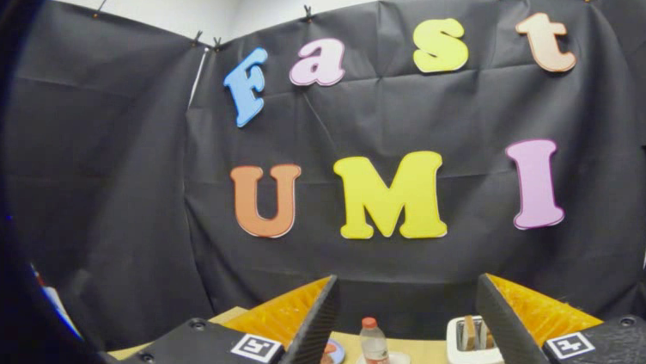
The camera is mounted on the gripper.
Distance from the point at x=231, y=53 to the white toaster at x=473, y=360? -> The distance is about 173.8 cm.
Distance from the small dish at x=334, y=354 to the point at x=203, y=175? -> The distance is about 98.8 cm.
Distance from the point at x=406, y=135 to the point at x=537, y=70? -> The distance is about 54.3 cm.
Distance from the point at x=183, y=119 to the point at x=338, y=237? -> The distance is about 103.9 cm.
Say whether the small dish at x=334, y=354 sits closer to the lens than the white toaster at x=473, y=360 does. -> No
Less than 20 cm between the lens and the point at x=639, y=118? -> No
